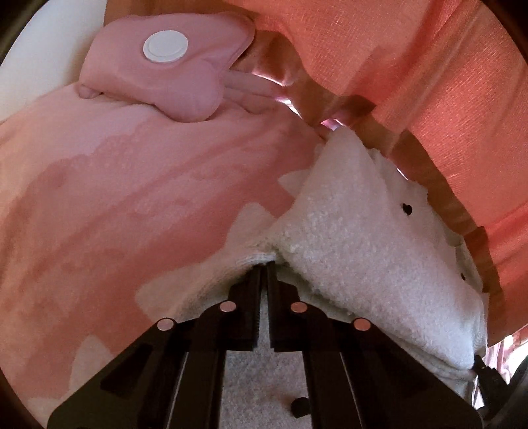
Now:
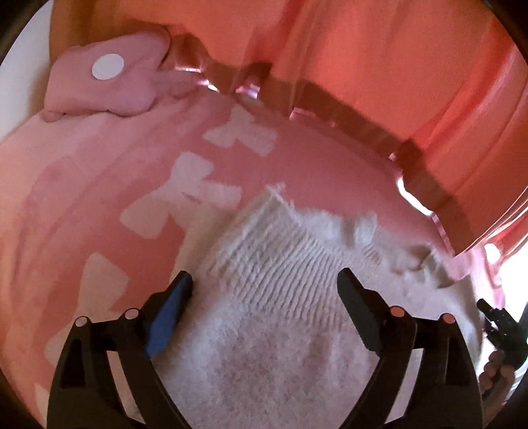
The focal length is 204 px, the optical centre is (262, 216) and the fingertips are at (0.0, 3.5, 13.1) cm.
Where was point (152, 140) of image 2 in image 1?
[207, 169]
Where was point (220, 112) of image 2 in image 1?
[305, 150]
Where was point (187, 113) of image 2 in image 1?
[261, 138]
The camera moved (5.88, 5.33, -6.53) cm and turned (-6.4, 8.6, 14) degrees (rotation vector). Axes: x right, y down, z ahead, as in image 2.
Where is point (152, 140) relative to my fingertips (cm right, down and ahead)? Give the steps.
Match in image 1: (207, 169)
Lens distortion: too large to triangulate
Depth ~ 21.0 cm
Right of the camera ~ -13.4 cm
Down from the camera ~ -9.3 cm
From the fingertips = (right, down, depth) - fingertips = (-13.4, -9.3, 21.0) - (0.0, 3.5, 13.1) = (-13.4, -12.8, 7.9) cm
Would the fingertips close on that exact spot? no
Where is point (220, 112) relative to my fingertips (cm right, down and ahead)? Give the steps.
Match in image 1: (305, 150)
Lens distortion: too large to triangulate
Depth ~ 28.4 cm
Right of the camera ~ -6.5 cm
Down from the camera ~ -16.2 cm
From the fingertips = (right, down, depth) - fingertips = (-6.5, -16.2, 28.4) - (0.0, 3.5, 13.1) = (-6.5, -19.7, 15.3) cm
Would the fingertips close on that exact spot? no
